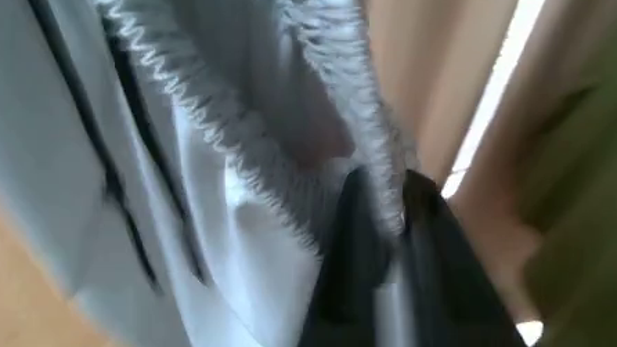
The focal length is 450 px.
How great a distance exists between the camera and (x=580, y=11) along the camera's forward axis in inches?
19.16

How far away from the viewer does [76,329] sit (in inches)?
39.53

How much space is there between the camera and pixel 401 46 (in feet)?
2.608

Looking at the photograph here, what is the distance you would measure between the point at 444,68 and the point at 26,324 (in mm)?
1011

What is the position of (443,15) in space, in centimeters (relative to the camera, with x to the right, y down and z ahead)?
(20.9, -24.3, 68.7)

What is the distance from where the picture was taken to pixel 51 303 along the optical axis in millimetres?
1042

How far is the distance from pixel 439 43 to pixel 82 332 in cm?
93.5

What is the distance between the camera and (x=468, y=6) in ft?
2.105

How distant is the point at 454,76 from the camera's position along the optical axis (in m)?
0.730

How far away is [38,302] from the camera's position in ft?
3.421

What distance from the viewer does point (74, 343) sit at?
981 millimetres

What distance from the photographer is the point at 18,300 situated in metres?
1.047

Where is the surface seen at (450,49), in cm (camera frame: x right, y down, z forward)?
(22.7, -19.8, 70.7)

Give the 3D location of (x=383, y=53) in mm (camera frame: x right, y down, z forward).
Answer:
(140, -220, 825)
